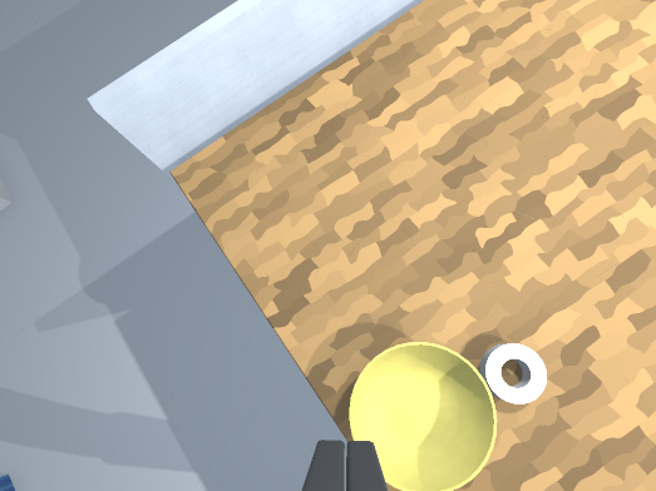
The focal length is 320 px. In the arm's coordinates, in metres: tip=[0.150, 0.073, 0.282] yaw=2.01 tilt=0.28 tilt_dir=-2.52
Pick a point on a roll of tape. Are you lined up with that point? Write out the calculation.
Roll of tape: at (529, 371)
Going straight down, the gripper lands at: (358, 381)
Error right in the picture ≈ 0.192 m
Error up in the picture ≈ 0.015 m
Picture right, in the arm's axes = (cos(yaw), sin(yaw)) = (cos(2.01), sin(2.01)) = (-0.425, 0.905)
Picture up, in the arm's axes = (-sin(yaw), cos(yaw)) = (-0.905, -0.425)
Move = error right × picture right + error up × picture up = 0.192 × (-0.425, 0.905) + 0.015 × (-0.905, -0.425) = (-0.095, 0.167) m
New position = tip + move = (0.150, 0.073) + (-0.095, 0.167) = (0.055, 0.240) m
Length of the move = √((-0.095)² + 0.167²) = 0.192 m
Lined up (within 0.02 m)? 0.192 ≥ 0.02, so no
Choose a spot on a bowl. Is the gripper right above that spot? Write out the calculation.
Bowl: at (424, 417)
Going straight down, the gripper lands at: (358, 381)
Error right in the picture ≈ 0.077 m
Error up in the picture ≈ -0.042 m
Picture right, in the arm's axes = (cos(yaw), sin(yaw)) = (cos(2.01), sin(2.01)) = (-0.425, 0.905)
Picture up, in the arm's axes = (-sin(yaw), cos(yaw)) = (-0.905, -0.425)
Move = error right × picture right + error up × picture up = 0.077 × (-0.425, 0.905) + (-0.042) × (-0.905, -0.425) = (0.005, 0.088) m
New position = tip + move = (0.150, 0.073) + (0.005, 0.088) = (0.155, 0.161) m
Length of the move = √(0.005² + 0.088²) = 0.088 m
Lined up (within 0.02 m)? 0.088 ≥ 0.02, so no
